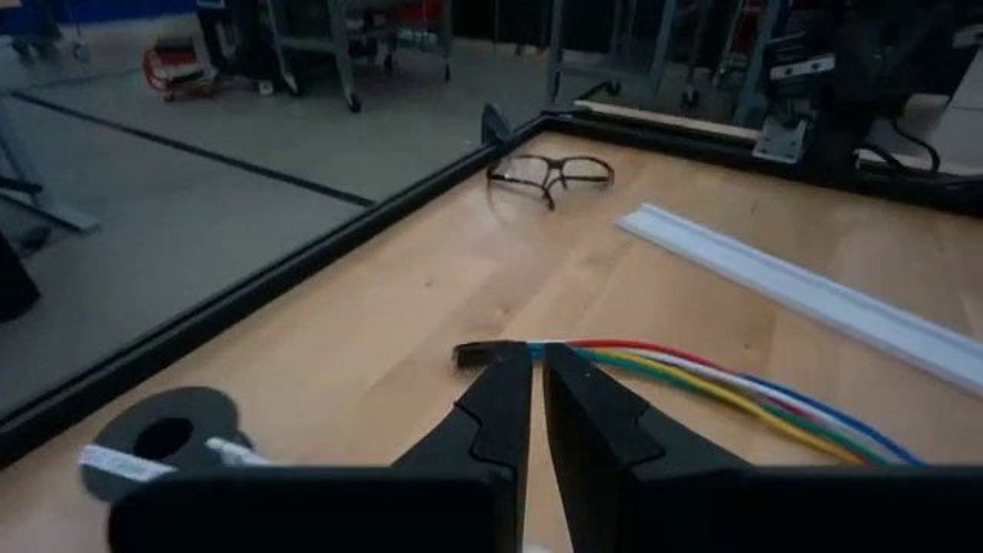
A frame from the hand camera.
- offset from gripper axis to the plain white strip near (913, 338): 0.30 metres to the right, then 0.11 metres down.
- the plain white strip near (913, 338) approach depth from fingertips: 0.23 metres.
